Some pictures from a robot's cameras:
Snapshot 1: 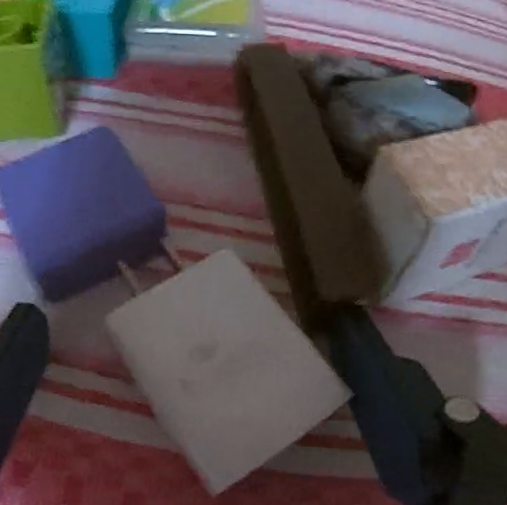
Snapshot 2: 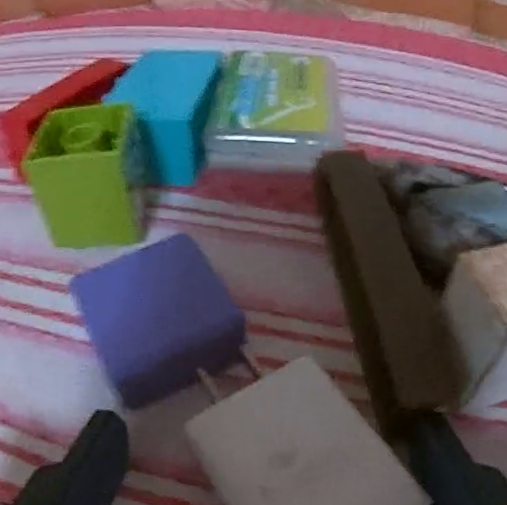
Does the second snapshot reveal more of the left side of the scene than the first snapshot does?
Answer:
yes
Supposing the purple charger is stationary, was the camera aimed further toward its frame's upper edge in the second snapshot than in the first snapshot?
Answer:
yes
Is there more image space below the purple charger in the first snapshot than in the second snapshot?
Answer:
yes
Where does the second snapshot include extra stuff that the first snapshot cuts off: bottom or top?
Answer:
top
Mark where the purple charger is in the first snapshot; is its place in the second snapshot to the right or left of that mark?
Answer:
right
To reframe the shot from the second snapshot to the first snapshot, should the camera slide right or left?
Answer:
right
